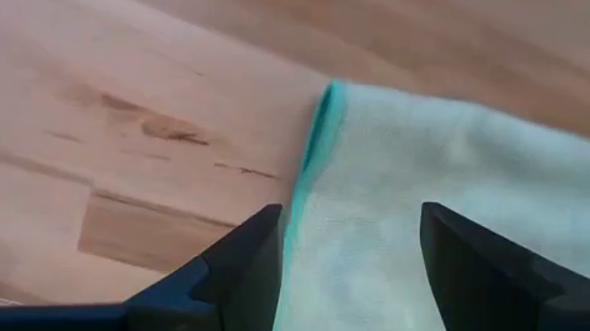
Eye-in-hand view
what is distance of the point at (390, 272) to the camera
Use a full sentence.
From where the picture was taken, the point at (390, 272) is about 226 millimeters away.
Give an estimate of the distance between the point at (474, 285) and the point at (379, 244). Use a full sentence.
Between the point at (474, 285) and the point at (379, 244), the distance is 144 millimeters.
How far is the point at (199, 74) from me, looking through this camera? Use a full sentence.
Seen from the camera, the point at (199, 74) lies at a depth of 182 millimeters.
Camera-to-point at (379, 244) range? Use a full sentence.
The estimated depth of the point at (379, 244) from the camera is 219 millimeters.
